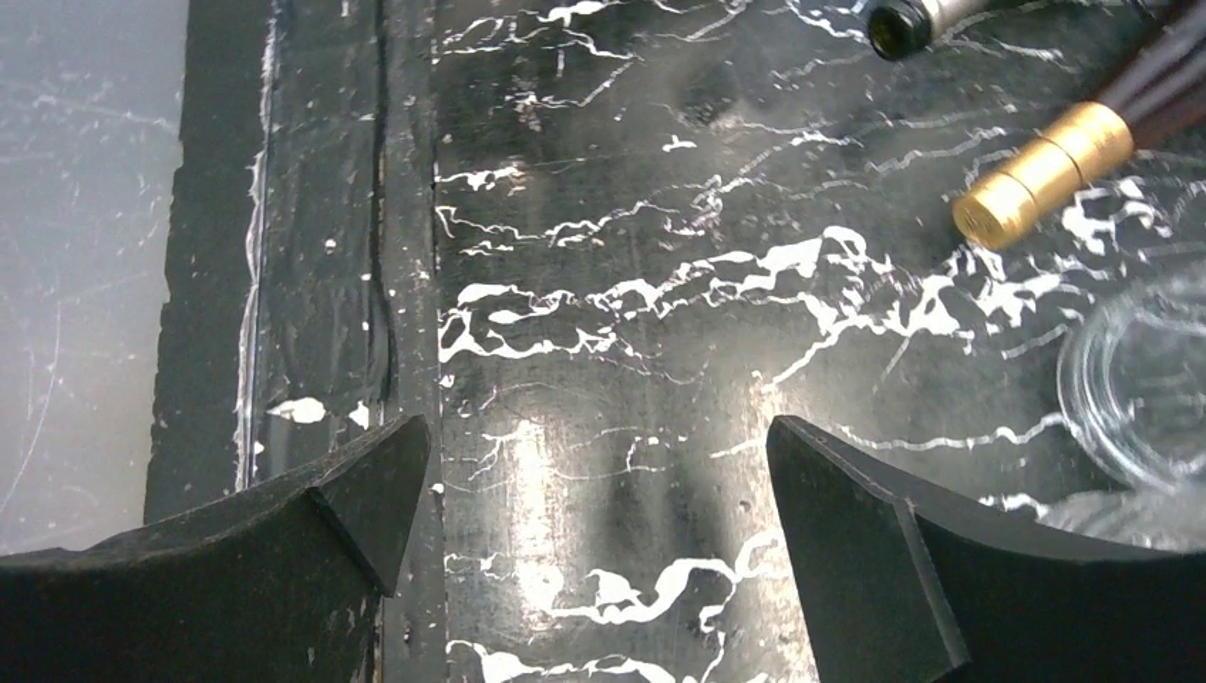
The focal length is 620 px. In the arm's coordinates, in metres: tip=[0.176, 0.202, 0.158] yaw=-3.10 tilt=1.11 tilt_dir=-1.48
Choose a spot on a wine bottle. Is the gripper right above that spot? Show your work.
Wine bottle: pixel (1149, 103)
Spot straight below the gripper: (626, 461)
Gap right in the image ≈ 0.215 m
Gap up in the image ≈ 0.133 m
Image right, in the arm's axes = (cos(yaw), sin(yaw)) = (cos(-3.10), sin(-3.10)) = (-0.999, -0.042)
Image up, in the arm's axes = (-sin(yaw), cos(yaw)) = (0.042, -0.999)
Move = gap right × image right + gap up × image up = 0.215 × (-0.999, -0.042) + 0.133 × (0.042, -0.999) = (-0.209, -0.142) m
Target = tip + move = (0.176, 0.202) + (-0.209, -0.142) = (-0.033, 0.060) m
Length of the move = √((-0.209)² + (-0.142)²) = 0.253 m
Lined up (within 0.02 m)? 0.253 ≥ 0.02, so no
